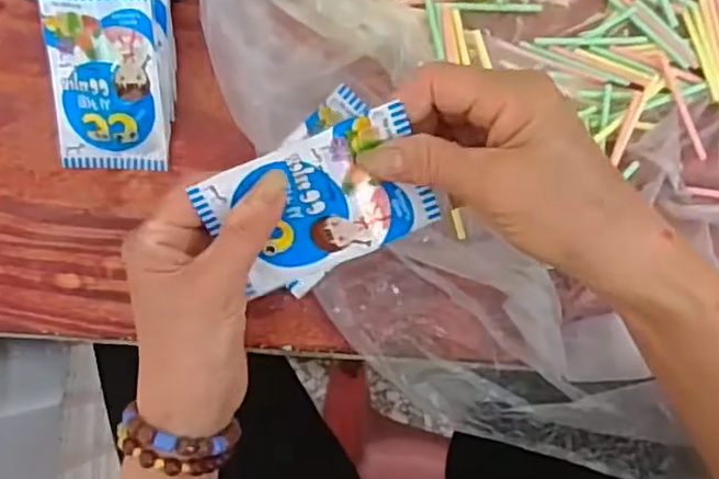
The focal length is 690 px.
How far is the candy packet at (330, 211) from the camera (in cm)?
32.2
